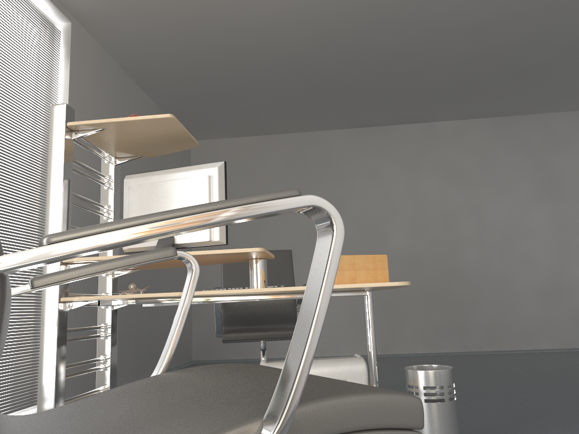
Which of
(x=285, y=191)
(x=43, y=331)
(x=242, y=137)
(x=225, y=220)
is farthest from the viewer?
(x=242, y=137)

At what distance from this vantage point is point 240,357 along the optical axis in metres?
6.40

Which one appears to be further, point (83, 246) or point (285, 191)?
point (285, 191)

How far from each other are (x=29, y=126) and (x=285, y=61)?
94.9 inches

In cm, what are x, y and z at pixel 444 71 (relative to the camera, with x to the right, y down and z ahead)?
(160, -151, 519)

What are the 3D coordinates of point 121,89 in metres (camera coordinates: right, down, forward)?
(-1.61, -1.22, 4.79)

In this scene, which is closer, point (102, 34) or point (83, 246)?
point (83, 246)

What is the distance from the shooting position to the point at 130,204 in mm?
2296

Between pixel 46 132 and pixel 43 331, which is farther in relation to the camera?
pixel 46 132

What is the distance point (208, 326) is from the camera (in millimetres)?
6514

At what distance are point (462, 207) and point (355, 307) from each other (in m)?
1.87

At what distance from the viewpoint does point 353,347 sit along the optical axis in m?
6.27

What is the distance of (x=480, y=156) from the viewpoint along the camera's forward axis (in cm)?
650

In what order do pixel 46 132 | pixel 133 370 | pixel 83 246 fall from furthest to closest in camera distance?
pixel 133 370 > pixel 46 132 > pixel 83 246

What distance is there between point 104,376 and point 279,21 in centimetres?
307

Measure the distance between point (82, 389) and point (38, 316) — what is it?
740 millimetres

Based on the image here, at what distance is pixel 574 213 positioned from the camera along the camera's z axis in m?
6.25

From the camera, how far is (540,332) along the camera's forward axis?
19.9 ft

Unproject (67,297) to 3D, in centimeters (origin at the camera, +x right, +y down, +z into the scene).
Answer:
(-89, 32, 201)

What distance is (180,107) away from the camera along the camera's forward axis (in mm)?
5806

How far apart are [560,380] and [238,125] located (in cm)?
449

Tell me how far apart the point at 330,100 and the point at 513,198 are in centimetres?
267

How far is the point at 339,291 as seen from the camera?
2217 millimetres
